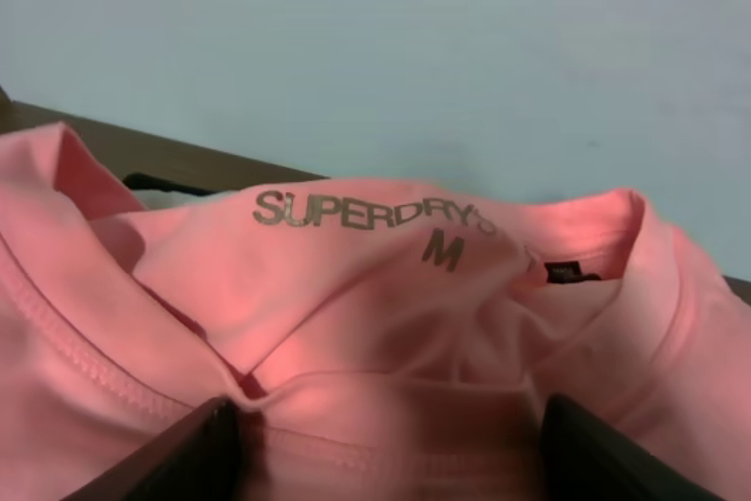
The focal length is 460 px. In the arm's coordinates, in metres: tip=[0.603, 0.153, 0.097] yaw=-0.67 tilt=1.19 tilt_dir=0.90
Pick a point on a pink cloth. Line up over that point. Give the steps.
Pink cloth: pixel (56, 367)
Going straight down, the gripper lands at: (376, 420)
Offset right in the picture ≈ -0.072 m
Offset up in the picture ≈ 0.010 m
Picture right, in the arm's axes = (cos(yaw), sin(yaw)) = (cos(-0.67), sin(-0.67)) = (0.784, -0.621)
Picture up, in the arm's axes = (-sin(yaw), cos(yaw)) = (0.621, 0.784)
Move = offset right × picture right + offset up × picture up = -0.072 × (0.784, -0.621) + 0.010 × (0.621, 0.784) = (-0.050, 0.053) m
Target = tip + move = (0.603, 0.153) + (-0.050, 0.053) = (0.553, 0.206) m
Distance to move = √((-0.050)² + 0.053²) = 0.073 m
Lined up before moving (within 0.02 m)? 0.073 ≥ 0.02, so no
